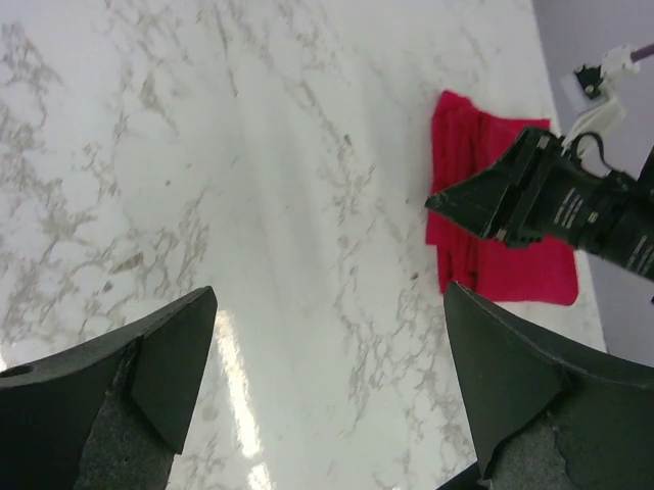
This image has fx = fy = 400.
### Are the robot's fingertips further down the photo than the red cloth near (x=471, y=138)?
Yes.

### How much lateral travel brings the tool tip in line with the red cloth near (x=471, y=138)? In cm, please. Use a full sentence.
Taken left-right from the claw, the red cloth near (x=471, y=138) is located 16.4 centimetres right.

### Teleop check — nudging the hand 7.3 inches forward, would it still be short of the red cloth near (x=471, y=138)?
Yes

